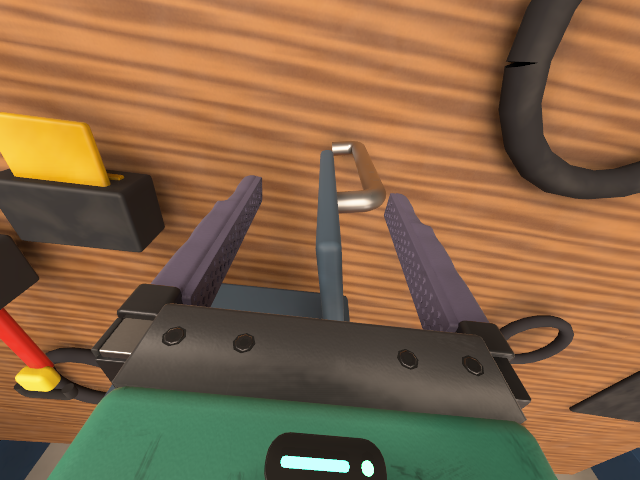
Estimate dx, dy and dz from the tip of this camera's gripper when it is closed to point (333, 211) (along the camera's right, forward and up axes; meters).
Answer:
(0.004, -0.029, -0.013)

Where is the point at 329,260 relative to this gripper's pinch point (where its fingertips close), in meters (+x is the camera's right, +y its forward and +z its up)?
(0.001, -0.050, -0.037)

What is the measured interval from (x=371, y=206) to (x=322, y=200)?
4.8cm

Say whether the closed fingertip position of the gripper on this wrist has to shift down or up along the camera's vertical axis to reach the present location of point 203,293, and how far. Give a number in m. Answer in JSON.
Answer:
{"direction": "down", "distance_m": 0.046}

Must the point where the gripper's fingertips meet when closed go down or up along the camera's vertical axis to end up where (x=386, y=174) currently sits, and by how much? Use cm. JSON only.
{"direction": "up", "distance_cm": 5.9}

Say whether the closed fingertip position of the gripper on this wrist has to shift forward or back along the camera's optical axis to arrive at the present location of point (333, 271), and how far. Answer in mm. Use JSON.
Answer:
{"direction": "back", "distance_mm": 46}

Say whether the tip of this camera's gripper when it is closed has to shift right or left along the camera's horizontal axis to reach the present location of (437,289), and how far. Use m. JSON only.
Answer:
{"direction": "right", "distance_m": 0.040}

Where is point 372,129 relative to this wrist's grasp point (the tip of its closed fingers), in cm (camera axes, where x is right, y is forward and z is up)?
(6.0, 14.2, 10.5)

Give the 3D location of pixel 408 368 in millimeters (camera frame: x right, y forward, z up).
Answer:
(19, 56, -28)

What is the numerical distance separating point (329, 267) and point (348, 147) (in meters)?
0.214

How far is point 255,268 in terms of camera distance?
0.439 m

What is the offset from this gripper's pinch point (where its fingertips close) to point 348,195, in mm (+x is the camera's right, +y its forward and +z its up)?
(17, 14, 3)

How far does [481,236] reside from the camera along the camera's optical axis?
39.4 centimetres

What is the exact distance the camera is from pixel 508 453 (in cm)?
4.5

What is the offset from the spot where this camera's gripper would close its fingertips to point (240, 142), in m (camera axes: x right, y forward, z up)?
(-0.103, 0.153, 0.094)

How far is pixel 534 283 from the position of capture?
1.471ft

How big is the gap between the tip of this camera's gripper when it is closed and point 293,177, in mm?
191

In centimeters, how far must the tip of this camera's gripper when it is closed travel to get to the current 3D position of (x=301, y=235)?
23.6

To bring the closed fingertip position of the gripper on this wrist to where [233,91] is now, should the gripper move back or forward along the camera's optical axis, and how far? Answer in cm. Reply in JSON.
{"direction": "forward", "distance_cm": 12.1}
